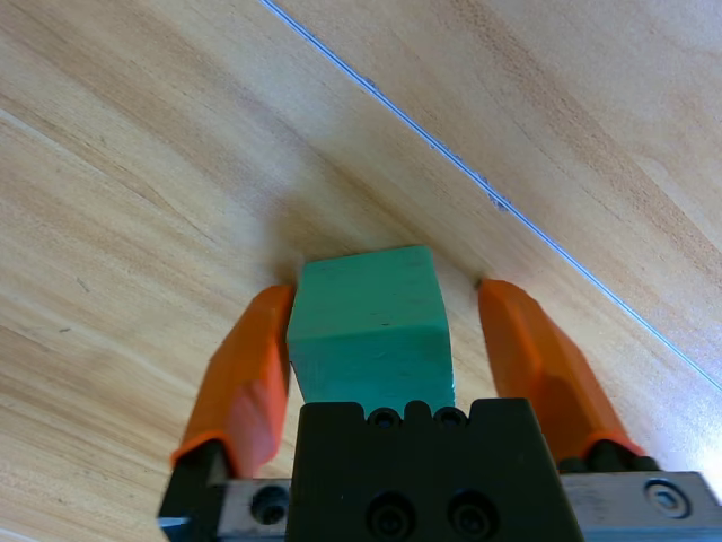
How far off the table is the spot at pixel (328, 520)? 0.089 m.
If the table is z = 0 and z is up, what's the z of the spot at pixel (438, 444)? 0.076 m.
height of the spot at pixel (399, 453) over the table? 0.078 m.
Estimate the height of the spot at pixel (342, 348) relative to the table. 0.041 m.
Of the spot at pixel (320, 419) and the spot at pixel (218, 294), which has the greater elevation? The spot at pixel (320, 419).
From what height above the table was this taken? 0.123 m.
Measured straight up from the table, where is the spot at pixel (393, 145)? 0.000 m.
